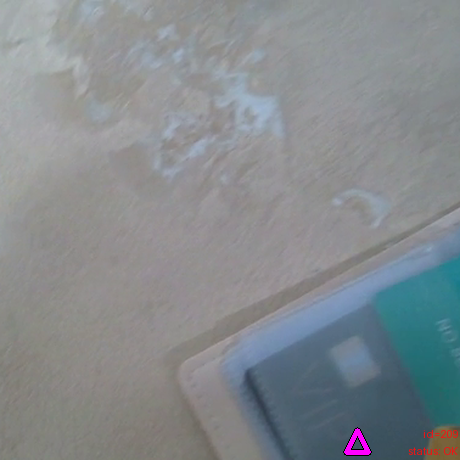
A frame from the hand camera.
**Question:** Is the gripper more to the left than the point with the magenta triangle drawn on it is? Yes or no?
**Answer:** Yes.

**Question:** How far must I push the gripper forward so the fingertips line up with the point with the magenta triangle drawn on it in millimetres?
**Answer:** 20 millimetres.

